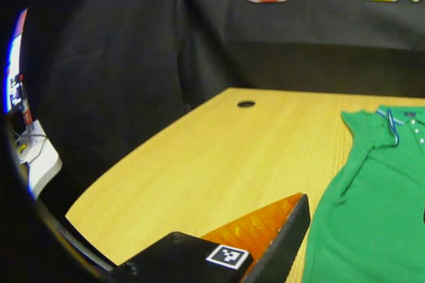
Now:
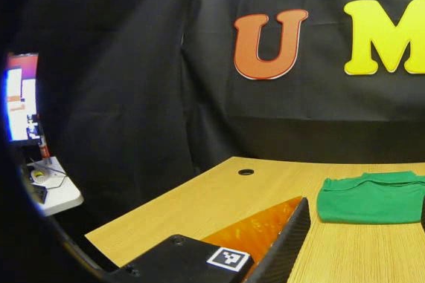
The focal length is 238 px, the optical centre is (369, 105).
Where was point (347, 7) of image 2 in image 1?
out of view
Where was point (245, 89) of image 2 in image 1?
[248, 11]
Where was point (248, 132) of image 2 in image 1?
[249, 59]
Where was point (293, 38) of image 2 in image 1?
out of view
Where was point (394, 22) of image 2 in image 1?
out of view
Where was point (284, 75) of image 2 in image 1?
out of view
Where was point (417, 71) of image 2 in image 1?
out of view
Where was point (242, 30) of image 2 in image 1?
out of view
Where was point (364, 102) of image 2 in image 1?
[383, 28]
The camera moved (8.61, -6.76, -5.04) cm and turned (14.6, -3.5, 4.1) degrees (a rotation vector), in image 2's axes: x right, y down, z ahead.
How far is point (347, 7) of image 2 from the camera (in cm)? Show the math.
Same point in image 1: out of view, so can't triangulate
Depth ≈ 75.9 cm
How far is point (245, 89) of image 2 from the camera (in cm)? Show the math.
Same point in image 1: (248, 11)
Lens distortion: too large to triangulate
Depth ≈ 77.4 cm
